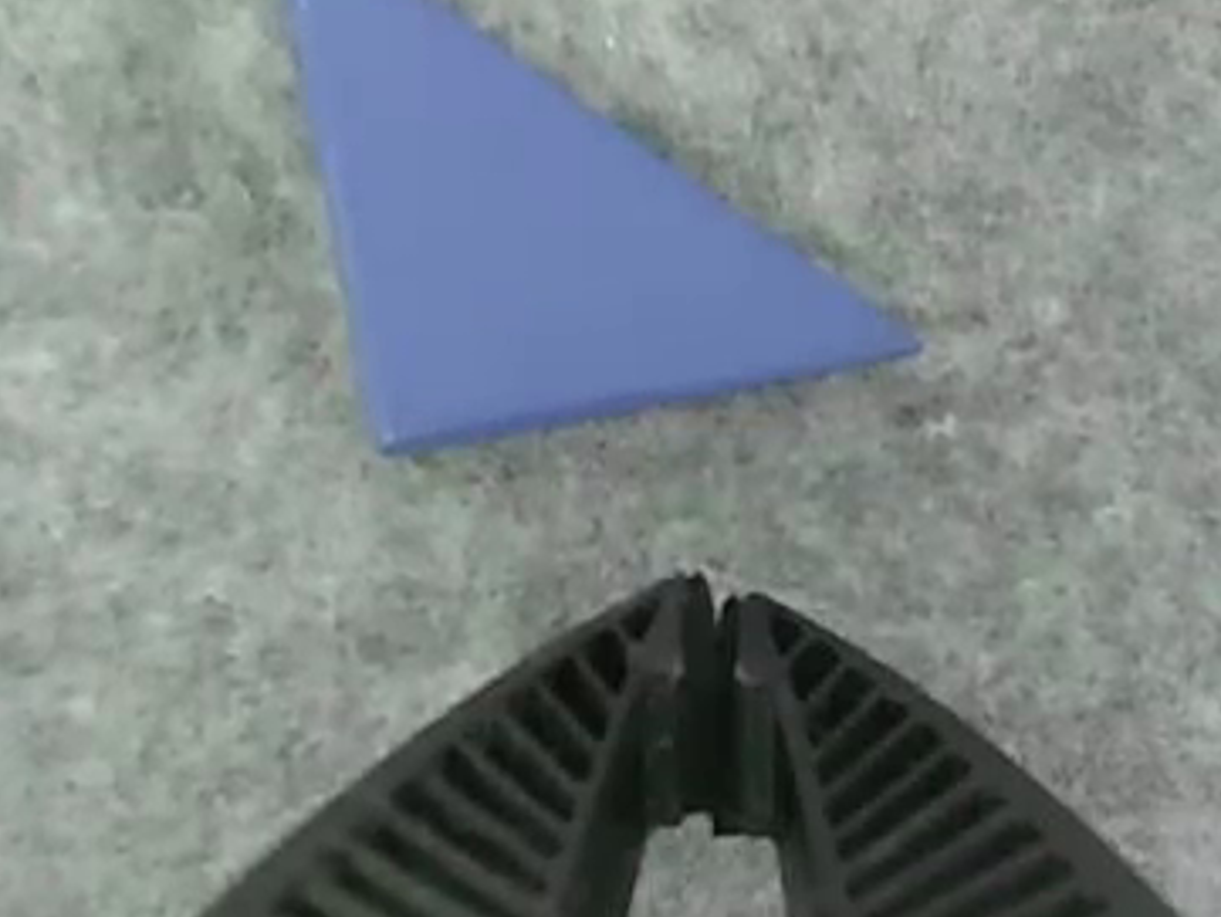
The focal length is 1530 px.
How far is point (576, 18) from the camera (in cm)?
14.0
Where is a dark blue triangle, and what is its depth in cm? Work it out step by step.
Pixel: (505, 255)
Edges: (379, 437), (600, 116)
Size in the image = √((600 - 379)² + (437 - 116)²) = 390 px
Real size ≈ 3.2 cm
Depth = focal length · real size / size in the image = 1530 · 3.2 / 390 = 12.6 cm
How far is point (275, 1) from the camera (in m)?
0.14
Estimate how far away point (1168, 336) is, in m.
0.15
